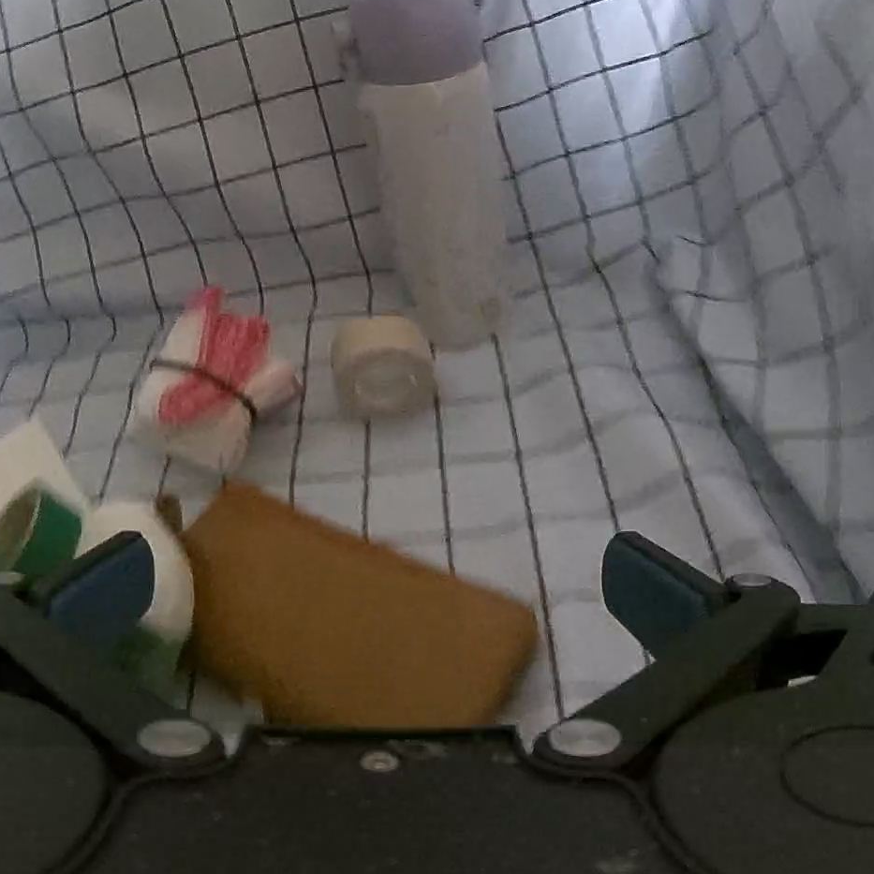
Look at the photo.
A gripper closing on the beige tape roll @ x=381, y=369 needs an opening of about 4.6 centimetres.
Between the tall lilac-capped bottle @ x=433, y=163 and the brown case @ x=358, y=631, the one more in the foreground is the brown case.
